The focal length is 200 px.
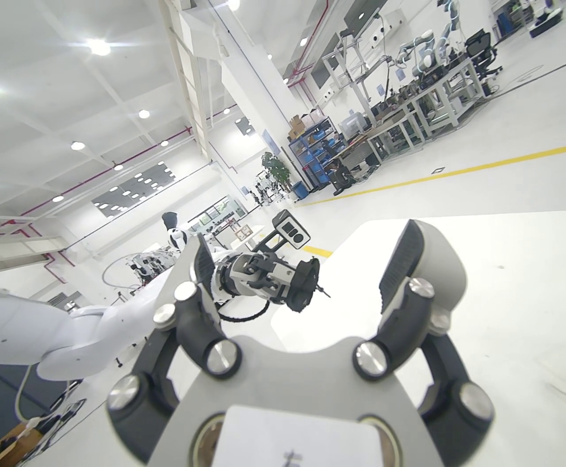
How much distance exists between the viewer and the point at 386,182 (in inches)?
121.90

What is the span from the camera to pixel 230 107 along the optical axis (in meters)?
6.87

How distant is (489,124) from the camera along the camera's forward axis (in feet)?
8.45

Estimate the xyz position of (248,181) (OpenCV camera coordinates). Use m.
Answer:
(-1.814, -1.295, 6.923)

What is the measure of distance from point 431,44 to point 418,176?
2233mm

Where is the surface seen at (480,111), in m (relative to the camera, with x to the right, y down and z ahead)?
(2.854, -1.689, 3.121)

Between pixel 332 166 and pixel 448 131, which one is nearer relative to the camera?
pixel 448 131

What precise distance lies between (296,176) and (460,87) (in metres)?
3.71

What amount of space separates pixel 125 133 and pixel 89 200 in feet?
7.51

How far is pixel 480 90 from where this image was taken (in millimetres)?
3332

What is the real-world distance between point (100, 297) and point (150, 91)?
5.76 meters

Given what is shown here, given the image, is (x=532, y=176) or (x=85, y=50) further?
(x=85, y=50)

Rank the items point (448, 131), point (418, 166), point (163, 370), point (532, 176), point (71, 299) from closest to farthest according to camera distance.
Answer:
point (163, 370)
point (532, 176)
point (418, 166)
point (448, 131)
point (71, 299)

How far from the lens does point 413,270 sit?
7.5cm

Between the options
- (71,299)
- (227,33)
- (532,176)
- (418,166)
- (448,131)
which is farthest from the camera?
(71,299)

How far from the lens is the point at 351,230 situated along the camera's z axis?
98.98 inches

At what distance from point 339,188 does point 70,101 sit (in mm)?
5873

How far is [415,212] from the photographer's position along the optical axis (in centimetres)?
200.0

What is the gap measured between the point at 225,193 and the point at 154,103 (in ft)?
10.27

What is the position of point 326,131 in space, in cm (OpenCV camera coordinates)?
(66.4, -213.4, 482.8)

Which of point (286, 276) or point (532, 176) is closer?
point (286, 276)

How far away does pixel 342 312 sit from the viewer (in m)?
0.52

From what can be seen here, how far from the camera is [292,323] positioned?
1.972 ft
